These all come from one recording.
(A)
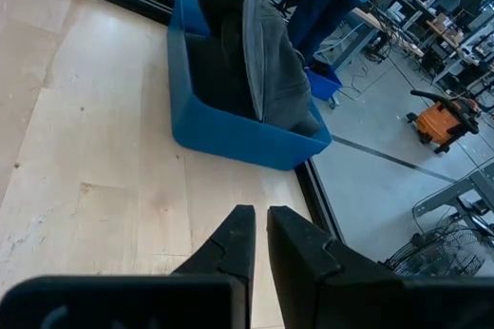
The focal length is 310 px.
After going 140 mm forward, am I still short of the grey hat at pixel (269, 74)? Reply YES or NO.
YES.
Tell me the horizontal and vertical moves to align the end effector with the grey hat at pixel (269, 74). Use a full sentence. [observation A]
To face the grey hat at pixel (269, 74) head-on, the hand should translate 33 mm right and 24 mm up.
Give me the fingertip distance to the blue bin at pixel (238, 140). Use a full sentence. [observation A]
From the fingertips, the distance to the blue bin at pixel (238, 140) comes to 225 mm.
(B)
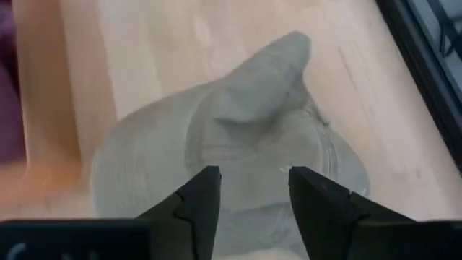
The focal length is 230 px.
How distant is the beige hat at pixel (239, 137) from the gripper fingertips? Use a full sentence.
Measured from the fingertips, the beige hat at pixel (239, 137) is 90 mm away.
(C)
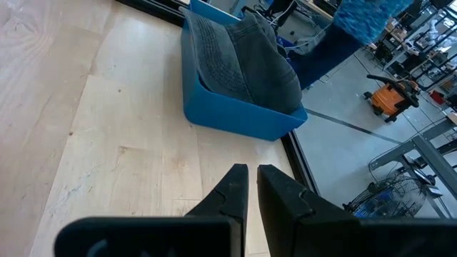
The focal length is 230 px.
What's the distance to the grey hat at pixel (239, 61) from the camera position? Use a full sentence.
The z-distance from the camera to the grey hat at pixel (239, 61) is 378 mm.
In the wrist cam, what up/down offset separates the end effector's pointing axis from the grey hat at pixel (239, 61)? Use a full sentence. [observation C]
In the eye-in-hand camera, the up/down gap between the gripper's aim and the grey hat at pixel (239, 61) is 28 mm up.
